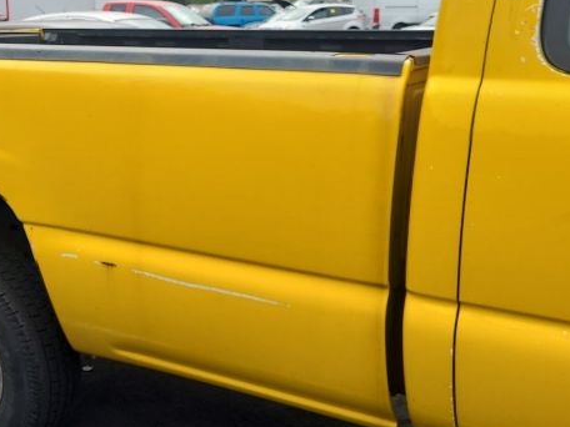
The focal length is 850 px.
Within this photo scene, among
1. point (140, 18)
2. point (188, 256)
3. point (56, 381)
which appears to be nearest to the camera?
point (188, 256)

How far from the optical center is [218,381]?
2.63m

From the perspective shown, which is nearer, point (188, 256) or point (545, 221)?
point (545, 221)

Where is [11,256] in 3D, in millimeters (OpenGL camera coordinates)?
(-1000, -158, -3042)

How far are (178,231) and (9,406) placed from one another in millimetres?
1068

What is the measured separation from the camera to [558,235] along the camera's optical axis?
6.41 feet

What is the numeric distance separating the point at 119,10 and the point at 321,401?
19507mm

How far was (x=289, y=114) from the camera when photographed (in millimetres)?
2224

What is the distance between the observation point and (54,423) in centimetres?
306

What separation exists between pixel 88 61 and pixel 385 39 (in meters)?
2.06

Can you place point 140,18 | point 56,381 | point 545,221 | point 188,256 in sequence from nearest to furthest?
point 545,221, point 188,256, point 56,381, point 140,18

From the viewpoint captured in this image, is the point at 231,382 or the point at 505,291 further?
the point at 231,382

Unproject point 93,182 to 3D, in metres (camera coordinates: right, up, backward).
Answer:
(-0.58, 0.09, -2.55)

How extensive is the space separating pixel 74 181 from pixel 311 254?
81 cm

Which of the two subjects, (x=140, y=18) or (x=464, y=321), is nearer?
(x=464, y=321)

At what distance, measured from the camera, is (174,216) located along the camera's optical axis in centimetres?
246

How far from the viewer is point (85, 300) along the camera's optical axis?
2.71 m

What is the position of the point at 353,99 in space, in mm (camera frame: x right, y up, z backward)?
(167, 284, -2149)

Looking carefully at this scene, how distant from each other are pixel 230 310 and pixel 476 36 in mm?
991

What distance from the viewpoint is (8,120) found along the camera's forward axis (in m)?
2.65

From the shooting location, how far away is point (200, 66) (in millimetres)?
2380

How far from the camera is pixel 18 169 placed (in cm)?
267

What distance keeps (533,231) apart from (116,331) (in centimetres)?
135
